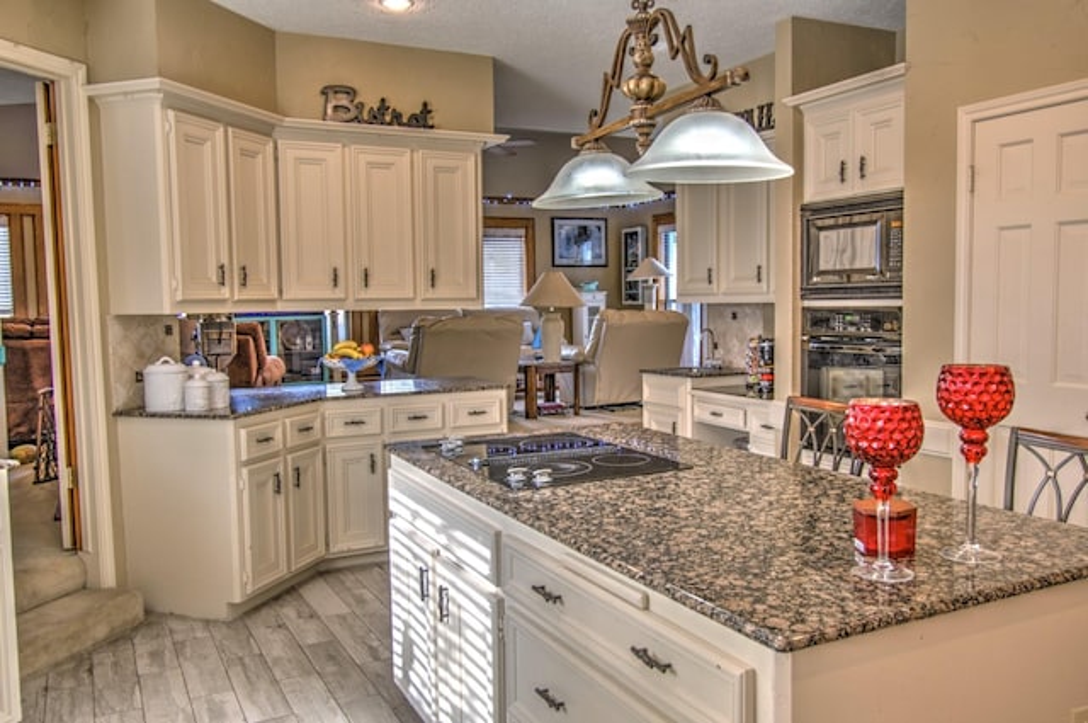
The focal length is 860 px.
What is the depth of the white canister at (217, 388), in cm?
383.2
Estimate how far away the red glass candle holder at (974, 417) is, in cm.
155.6
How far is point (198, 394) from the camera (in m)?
3.75
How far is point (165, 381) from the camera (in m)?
3.77
